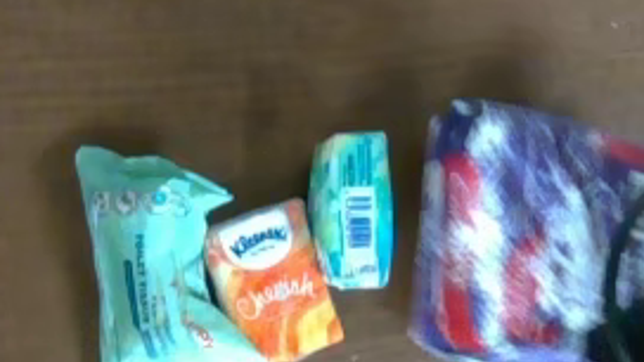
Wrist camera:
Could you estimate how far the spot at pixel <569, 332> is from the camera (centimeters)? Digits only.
37.2
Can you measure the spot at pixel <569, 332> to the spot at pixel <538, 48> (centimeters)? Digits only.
16.6
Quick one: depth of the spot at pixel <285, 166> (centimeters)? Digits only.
40.9
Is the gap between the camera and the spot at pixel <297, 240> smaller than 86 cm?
yes
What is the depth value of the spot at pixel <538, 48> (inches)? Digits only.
17.6
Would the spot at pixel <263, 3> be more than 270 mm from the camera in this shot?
yes
